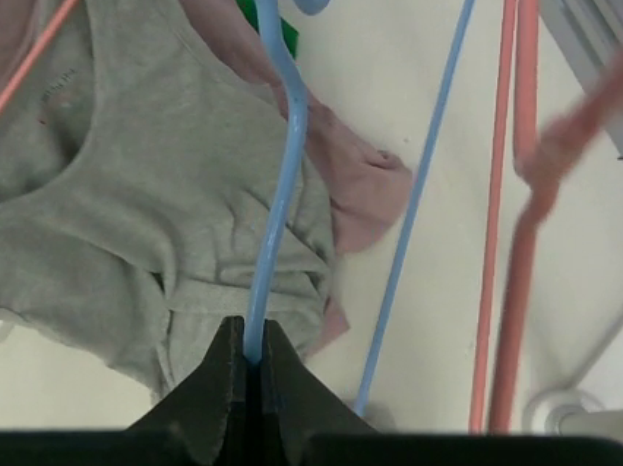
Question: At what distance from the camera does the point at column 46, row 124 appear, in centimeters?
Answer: 31 cm

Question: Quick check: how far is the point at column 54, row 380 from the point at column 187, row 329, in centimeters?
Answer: 17 cm

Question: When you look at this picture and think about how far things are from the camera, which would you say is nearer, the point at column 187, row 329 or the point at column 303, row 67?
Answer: the point at column 187, row 329

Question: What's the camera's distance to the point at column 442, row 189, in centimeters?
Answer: 54 cm

